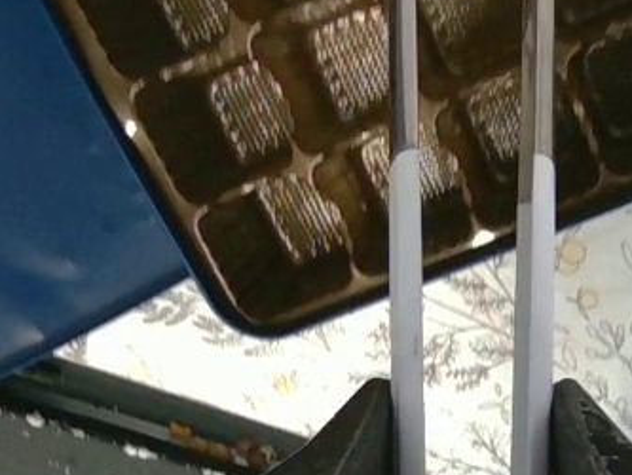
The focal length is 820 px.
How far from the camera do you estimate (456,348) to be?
0.326 meters

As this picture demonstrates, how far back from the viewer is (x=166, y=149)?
277mm

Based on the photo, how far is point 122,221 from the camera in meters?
0.349

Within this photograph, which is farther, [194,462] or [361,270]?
[194,462]

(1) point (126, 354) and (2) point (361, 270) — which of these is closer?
(2) point (361, 270)

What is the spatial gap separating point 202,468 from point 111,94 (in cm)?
17.9

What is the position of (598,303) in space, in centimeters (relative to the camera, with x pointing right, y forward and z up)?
(10.9, 30.5, -2.5)

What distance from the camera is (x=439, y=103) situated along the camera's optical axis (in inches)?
10.30

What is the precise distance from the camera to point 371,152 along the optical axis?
28.0 cm

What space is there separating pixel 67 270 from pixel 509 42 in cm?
20.8

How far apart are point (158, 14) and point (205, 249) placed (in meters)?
0.079

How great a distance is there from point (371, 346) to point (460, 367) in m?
0.037

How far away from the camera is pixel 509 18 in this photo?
0.249 metres

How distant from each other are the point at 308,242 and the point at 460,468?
0.408 feet

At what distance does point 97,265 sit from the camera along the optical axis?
35.7cm

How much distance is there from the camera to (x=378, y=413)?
11.9 cm

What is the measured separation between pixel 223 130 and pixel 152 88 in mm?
26

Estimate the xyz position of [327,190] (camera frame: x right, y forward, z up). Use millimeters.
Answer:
(5, 288, 16)

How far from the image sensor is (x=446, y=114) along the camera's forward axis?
26.2 centimetres

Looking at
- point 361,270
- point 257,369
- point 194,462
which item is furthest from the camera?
point 194,462

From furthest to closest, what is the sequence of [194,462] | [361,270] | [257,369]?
[194,462]
[257,369]
[361,270]

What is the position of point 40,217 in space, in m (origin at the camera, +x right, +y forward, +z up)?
(-0.108, 0.357, 0.007)
